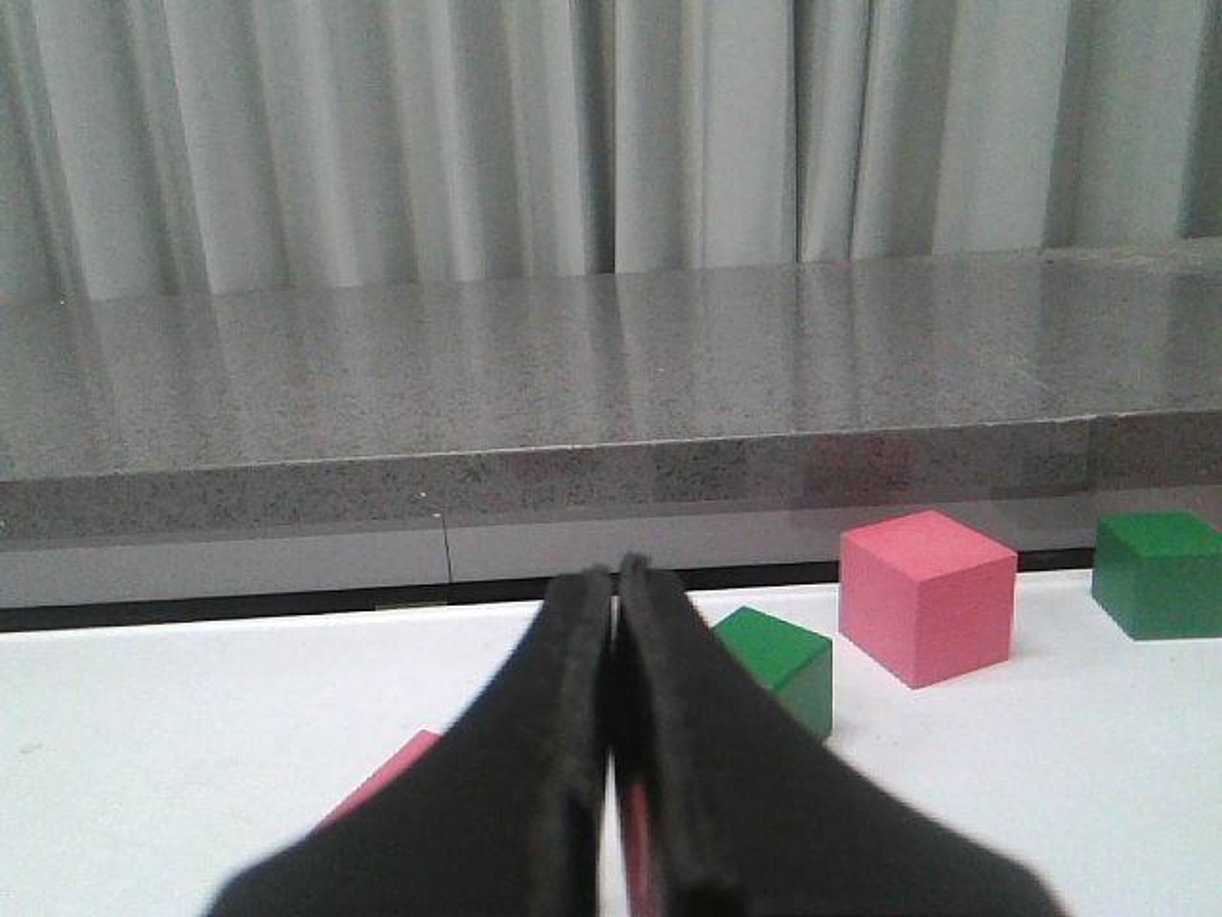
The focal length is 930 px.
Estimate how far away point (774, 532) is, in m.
0.56
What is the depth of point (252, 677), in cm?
50.0
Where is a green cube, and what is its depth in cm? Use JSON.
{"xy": [1156, 581], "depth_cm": 47.2}
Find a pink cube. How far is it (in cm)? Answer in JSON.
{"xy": [927, 583], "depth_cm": 43.8}
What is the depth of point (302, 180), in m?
1.12
